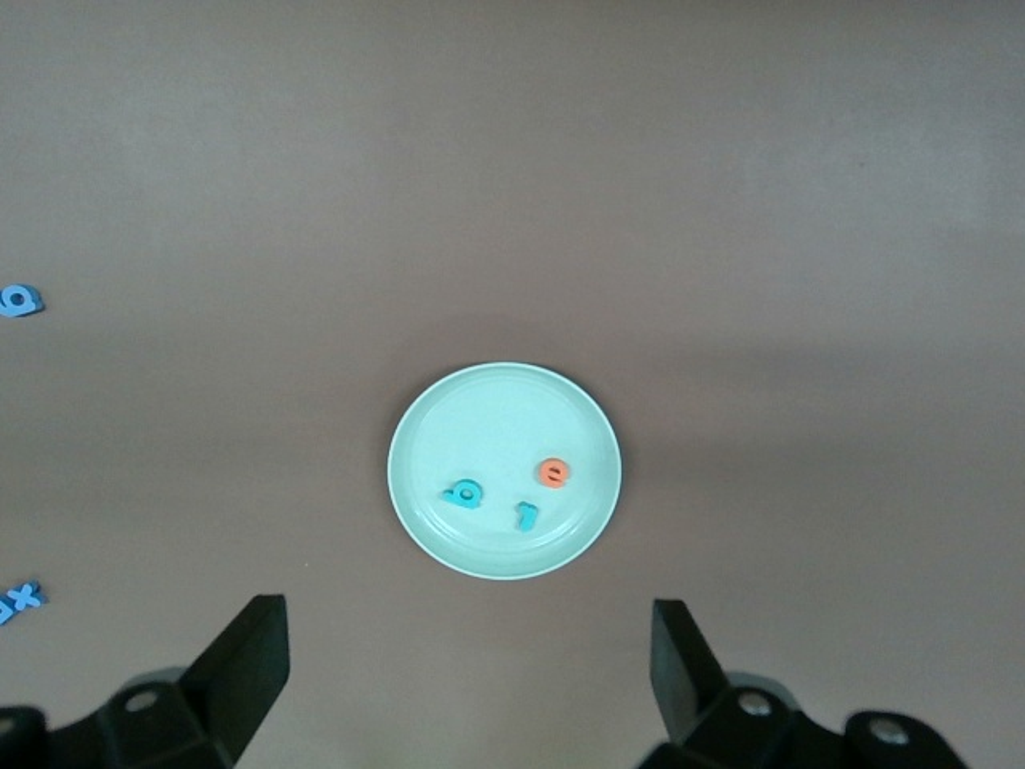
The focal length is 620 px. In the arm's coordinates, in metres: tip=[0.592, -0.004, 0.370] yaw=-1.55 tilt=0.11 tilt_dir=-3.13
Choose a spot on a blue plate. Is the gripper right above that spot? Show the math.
Blue plate: pixel (474, 500)
Going straight down, the gripper lands at: (498, 364)
Offset right in the image ≈ -0.024 m
Offset up in the image ≈ -0.125 m
Image right, in the arm's axes = (cos(yaw), sin(yaw)) = (cos(-1.55), sin(-1.55)) = (0.021, -1.000)
Image up, in the arm's axes = (-sin(yaw), cos(yaw)) = (1.000, 0.021)
Move = offset right · image right + offset up · image up = -0.024 · (0.021, -1.000) + (-0.125) · (1.000, 0.021) = (-0.126, 0.021) m
Goal = tip + move = (0.592, -0.004) + (-0.126, 0.021) = (0.466, 0.017) m
Length of the move = √((-0.126)² + 0.021²) = 0.128 m
Lined up (within 0.02 m)? 0.128 ≥ 0.02, so no
